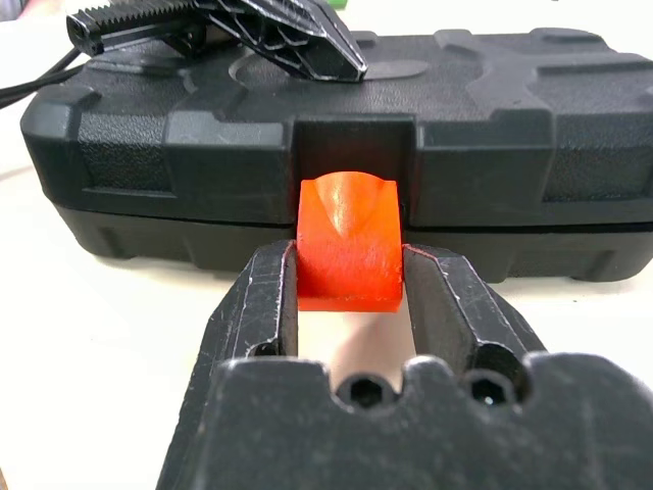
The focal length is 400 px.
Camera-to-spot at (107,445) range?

4.1 inches.

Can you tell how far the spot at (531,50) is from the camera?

6.7 inches.

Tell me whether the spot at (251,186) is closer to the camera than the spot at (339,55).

Yes.

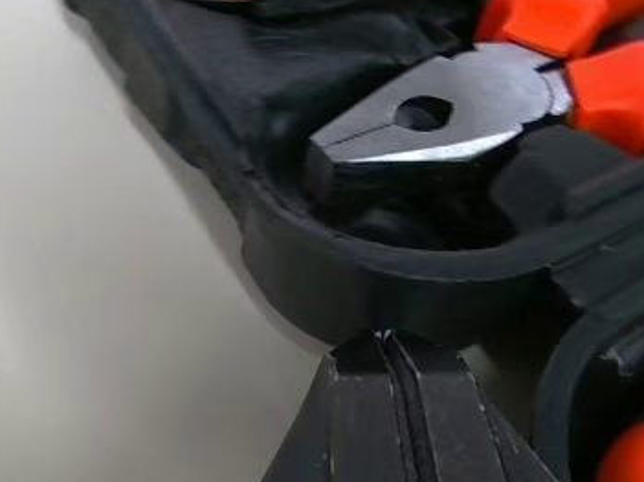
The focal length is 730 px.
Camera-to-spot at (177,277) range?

4.4 inches.

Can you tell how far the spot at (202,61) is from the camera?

4.5 inches.

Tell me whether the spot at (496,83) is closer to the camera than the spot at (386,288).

No.

